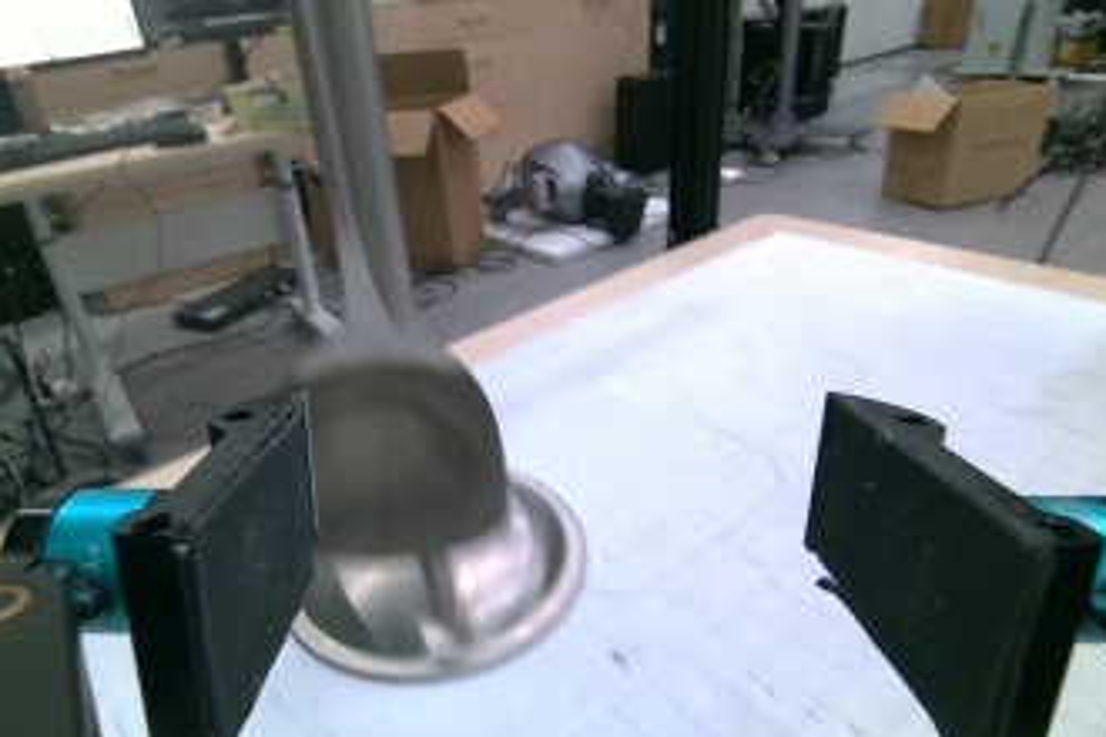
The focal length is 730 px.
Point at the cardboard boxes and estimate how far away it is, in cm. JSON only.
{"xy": [963, 139], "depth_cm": 244.5}
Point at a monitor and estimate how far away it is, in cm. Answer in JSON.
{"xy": [18, 31], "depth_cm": 139.5}
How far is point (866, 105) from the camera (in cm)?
374.1
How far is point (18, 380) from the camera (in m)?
1.453
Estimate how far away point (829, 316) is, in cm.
54.2
